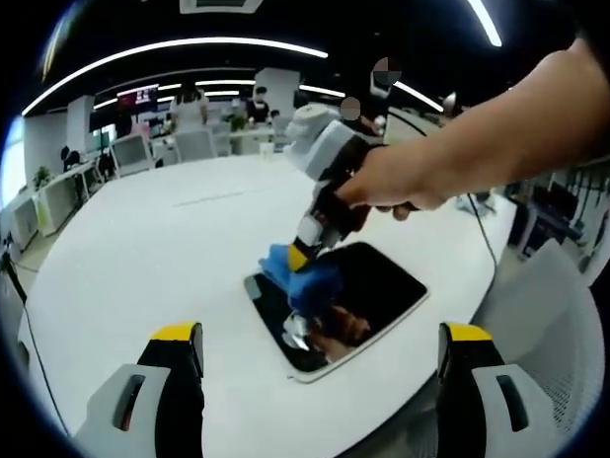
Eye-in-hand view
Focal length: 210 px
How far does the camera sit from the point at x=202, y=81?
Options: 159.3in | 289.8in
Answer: 159.3in
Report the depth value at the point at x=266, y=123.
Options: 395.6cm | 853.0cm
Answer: 395.6cm
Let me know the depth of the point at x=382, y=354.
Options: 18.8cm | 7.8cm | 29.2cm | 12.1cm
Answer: 18.8cm
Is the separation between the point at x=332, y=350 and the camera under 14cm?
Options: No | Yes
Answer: No
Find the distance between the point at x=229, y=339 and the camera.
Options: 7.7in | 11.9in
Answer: 7.7in
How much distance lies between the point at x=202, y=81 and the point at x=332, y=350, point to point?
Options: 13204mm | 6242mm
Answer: 6242mm
